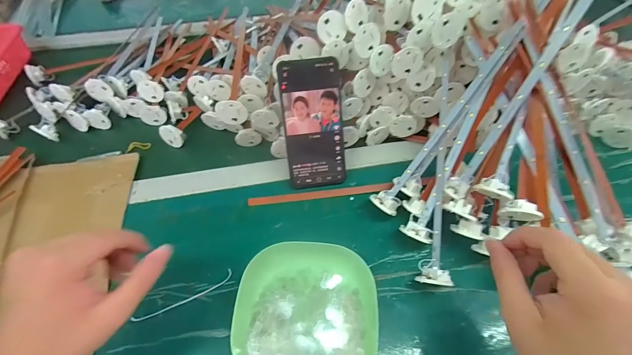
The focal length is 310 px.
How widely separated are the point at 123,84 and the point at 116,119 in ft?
0.192

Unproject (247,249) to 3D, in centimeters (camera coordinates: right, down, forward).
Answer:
(-8.4, 8.8, 37.6)

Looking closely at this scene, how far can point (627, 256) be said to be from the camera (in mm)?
298

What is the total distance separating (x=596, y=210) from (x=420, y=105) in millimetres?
232

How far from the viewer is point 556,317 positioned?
0.205m

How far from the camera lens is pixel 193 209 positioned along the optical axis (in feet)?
1.335

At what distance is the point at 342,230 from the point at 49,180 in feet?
1.342

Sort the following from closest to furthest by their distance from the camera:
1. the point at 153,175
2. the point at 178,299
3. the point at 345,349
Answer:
the point at 345,349 → the point at 178,299 → the point at 153,175

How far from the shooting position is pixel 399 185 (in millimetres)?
388

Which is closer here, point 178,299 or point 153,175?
point 178,299

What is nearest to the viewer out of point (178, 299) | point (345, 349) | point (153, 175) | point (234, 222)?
point (345, 349)

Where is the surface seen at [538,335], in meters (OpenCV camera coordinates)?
(0.152, 0.108, 0.211)

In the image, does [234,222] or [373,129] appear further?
[373,129]

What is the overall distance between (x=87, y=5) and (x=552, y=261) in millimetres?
1150

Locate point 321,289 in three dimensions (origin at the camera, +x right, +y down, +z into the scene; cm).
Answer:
(0.7, 12.7, 34.9)

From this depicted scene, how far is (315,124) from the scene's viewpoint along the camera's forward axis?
400 mm

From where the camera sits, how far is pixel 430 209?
0.365 metres

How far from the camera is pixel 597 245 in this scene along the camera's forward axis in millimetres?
309

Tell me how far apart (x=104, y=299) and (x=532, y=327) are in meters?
0.307

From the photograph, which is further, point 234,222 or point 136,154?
point 136,154

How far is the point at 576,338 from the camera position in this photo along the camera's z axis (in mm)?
199

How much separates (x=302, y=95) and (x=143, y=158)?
269mm

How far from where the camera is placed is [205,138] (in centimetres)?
49.5
